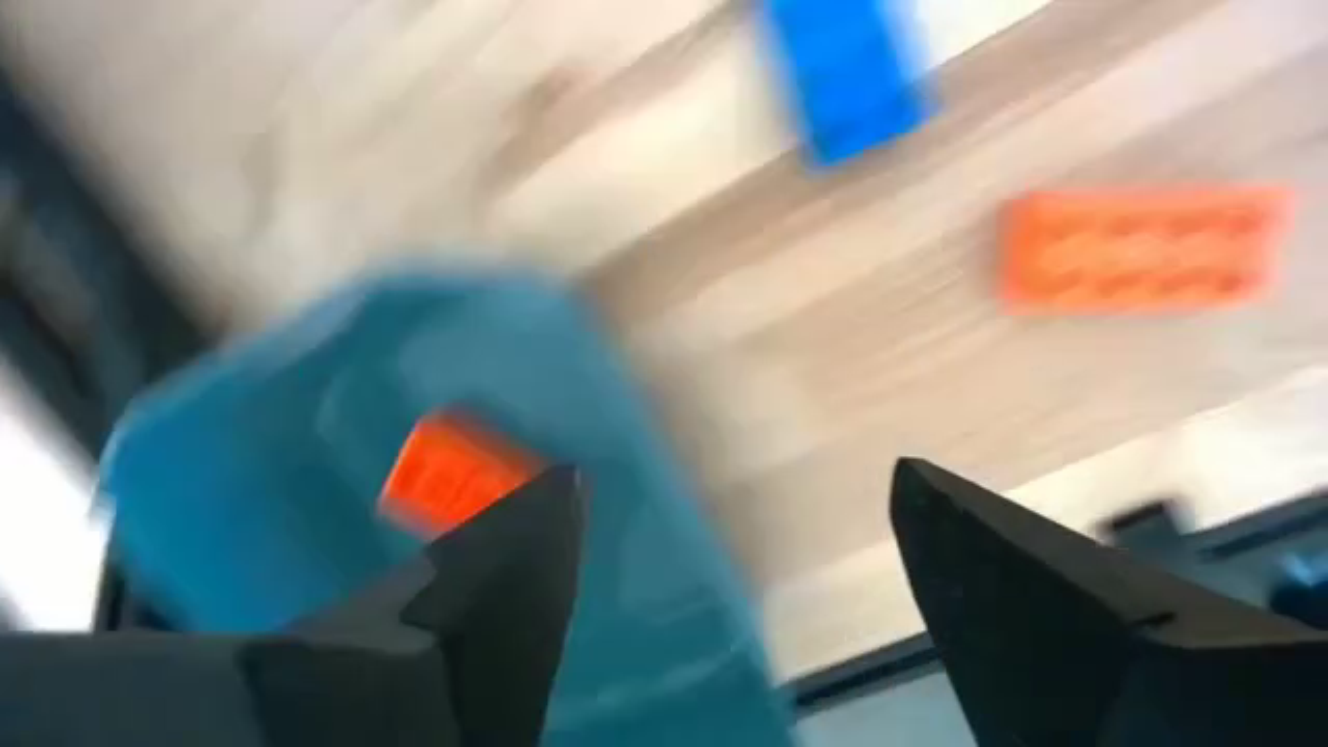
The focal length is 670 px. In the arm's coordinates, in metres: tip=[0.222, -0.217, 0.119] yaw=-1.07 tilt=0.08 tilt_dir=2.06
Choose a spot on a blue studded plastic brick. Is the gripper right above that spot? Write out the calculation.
Blue studded plastic brick: at (851, 65)
Going straight down, the gripper lands at: (729, 300)
Error right in the picture ≈ 0.035 m
Error up in the picture ≈ 0.075 m
Picture right, in the arm's axes = (cos(yaw), sin(yaw)) = (cos(-1.07), sin(-1.07)) = (0.480, -0.877)
Picture up, in the arm's axes = (-sin(yaw), cos(yaw)) = (0.877, 0.480)
Move = error right · picture right + error up · picture up = 0.035 · (0.480, -0.877) + 0.075 · (0.877, 0.480) = (0.083, 0.005) m
New position = tip + move = (0.222, -0.217) + (0.083, 0.005) = (0.305, -0.212) m
Length of the move = √(0.083² + 0.005²) = 0.083 m
Lined up (within 0.02 m)? 0.083 ≥ 0.02, so no
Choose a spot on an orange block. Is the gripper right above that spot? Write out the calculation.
Orange block: at (1165, 250)
Going straight down, the gripper lands at: (729, 300)
Error right in the picture ≈ 0.135 m
Error up in the picture ≈ 0.020 m
Picture right, in the arm's axes = (cos(yaw), sin(yaw)) = (cos(-1.07), sin(-1.07)) = (0.480, -0.877)
Picture up, in the arm's axes = (-sin(yaw), cos(yaw)) = (0.877, 0.480)
Move = error right · picture right + error up · picture up = 0.135 · (0.480, -0.877) + 0.020 · (0.877, 0.480) = (0.082, -0.109) m
New position = tip + move = (0.222, -0.217) + (0.082, -0.109) = (0.304, -0.326) m
Length of the move = √(0.082² + (-0.109)²) = 0.136 m
Lined up (within 0.02 m)? 0.136 ≥ 0.02, so no
